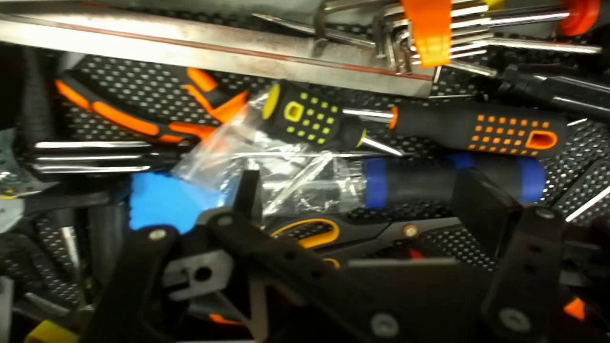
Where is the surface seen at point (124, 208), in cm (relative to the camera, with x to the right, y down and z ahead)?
(-13.8, 2.7, 26.7)

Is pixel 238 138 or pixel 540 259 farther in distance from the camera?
pixel 238 138

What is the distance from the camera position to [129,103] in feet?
0.821

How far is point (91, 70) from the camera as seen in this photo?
241 millimetres

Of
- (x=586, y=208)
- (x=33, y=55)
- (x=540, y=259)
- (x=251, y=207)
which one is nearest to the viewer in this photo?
(x=540, y=259)

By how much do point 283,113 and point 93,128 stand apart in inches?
5.76

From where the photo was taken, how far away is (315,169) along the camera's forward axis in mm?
271

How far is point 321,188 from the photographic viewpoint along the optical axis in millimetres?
277

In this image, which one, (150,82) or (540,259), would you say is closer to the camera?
(540,259)

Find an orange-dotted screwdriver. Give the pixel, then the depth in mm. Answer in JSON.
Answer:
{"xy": [448, 126], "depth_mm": 256}

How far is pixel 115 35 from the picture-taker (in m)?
0.220

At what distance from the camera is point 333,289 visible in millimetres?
76

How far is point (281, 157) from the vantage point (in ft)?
0.870

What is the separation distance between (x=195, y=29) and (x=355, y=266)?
0.191 meters

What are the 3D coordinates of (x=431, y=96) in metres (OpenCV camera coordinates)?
(0.092, -0.057, 0.258)

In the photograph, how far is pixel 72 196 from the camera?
0.256 m

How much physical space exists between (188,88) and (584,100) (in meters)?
0.274

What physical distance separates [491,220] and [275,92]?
0.150m

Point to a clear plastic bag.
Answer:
(305, 185)
